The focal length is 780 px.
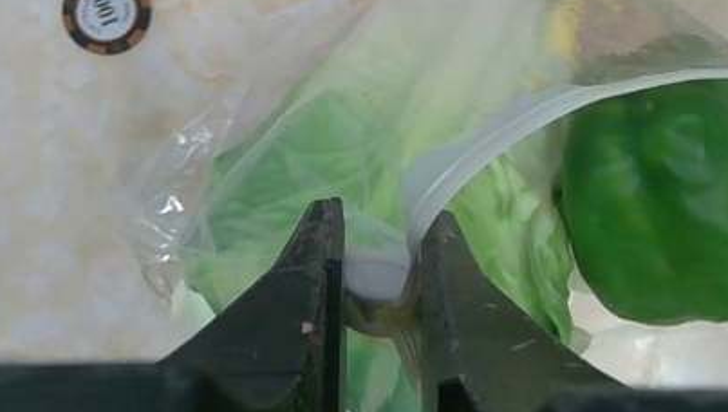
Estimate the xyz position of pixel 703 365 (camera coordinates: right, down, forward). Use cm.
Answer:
(15.6, 7.3, 36.1)

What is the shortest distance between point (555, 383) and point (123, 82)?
1.030 ft

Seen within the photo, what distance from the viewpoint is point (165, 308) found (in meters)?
0.35

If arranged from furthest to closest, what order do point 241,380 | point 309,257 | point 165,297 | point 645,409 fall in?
point 165,297
point 309,257
point 241,380
point 645,409

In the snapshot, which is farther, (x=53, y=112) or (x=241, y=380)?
(x=53, y=112)

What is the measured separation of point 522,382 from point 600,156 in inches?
6.40

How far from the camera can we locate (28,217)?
0.35 metres

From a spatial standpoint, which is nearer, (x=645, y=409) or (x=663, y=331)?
(x=645, y=409)

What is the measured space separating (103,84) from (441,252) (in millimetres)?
275

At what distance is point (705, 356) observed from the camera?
0.36m

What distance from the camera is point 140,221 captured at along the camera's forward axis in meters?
0.35

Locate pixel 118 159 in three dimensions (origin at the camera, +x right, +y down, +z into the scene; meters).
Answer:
(-0.110, -0.021, 0.353)

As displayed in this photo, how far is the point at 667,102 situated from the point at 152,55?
231 millimetres

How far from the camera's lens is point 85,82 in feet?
1.15

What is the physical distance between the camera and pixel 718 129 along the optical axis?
0.21 metres

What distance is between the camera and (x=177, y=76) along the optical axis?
0.35 metres

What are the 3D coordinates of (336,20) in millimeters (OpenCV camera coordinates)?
(-12, -86, 355)

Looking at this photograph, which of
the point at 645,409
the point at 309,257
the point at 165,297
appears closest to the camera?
the point at 645,409

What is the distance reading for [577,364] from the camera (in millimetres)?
81

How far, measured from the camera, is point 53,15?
0.35 m

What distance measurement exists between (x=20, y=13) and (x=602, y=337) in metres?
0.30

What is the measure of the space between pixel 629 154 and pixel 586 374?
15.5 centimetres
